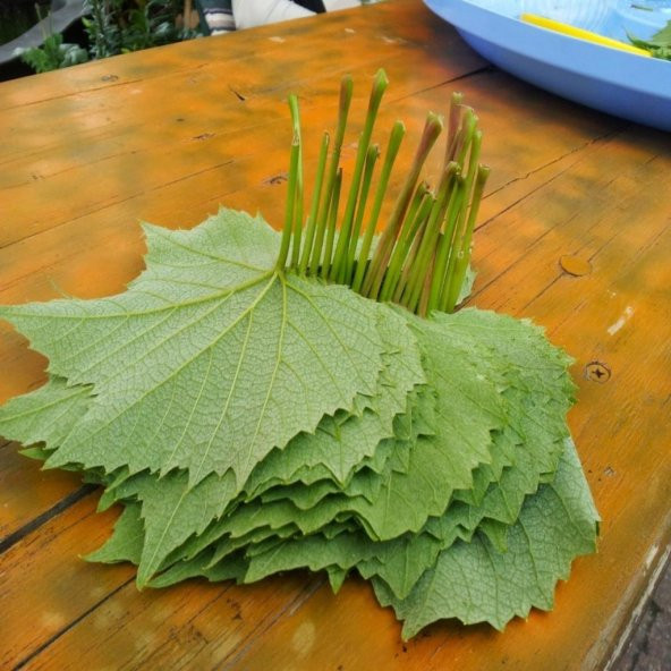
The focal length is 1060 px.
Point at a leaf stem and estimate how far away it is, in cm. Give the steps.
Position in the image: (357, 176)
Edge pixels: (337, 280), (382, 69)
Span in pixels = √((382 − 337)² + (280 − 69)²) = 216 px
Real span ≈ 8.3 cm
Distance = focal length × real span / span in pixels = 1060 × 8.3 / 216 = 40.7 cm
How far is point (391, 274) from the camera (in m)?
0.427
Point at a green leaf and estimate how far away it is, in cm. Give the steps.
Position in the image: (512, 569)
Edge pixels: (404, 633), (592, 503)
Span in pixels = √((592 − 404)² + (633 − 503)²) = 229 px
Real span ≈ 8.2 cm
Distance = focal length × real span / span in pixels = 1060 × 8.2 / 229 = 38.0 cm
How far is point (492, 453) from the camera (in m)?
0.380
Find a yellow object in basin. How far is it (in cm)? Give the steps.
Position in the image: (580, 33)
Edge pixels: (520, 15), (650, 54)
Span in pixels = √((650 − 520)² + (54 − 15)²) = 136 px
Real span ≈ 9.6 cm
Distance = focal length × real span / span in pixels = 1060 × 9.6 / 136 = 74.8 cm
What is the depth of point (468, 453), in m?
0.372
